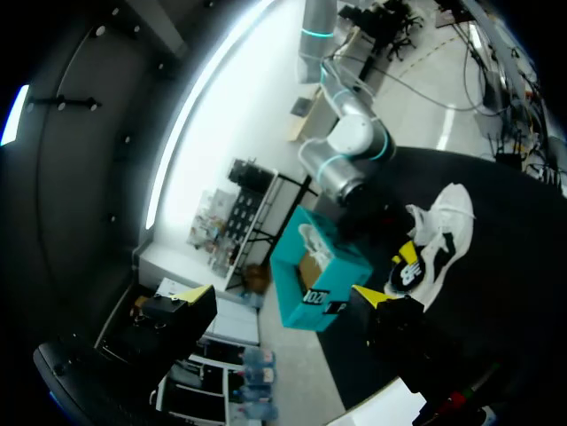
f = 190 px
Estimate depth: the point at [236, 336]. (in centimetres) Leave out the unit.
246
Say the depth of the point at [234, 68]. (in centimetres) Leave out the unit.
235
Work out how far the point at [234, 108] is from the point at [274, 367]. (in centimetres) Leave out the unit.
389
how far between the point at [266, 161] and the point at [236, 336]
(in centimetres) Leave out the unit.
290
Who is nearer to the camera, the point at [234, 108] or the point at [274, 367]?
point at [274, 367]
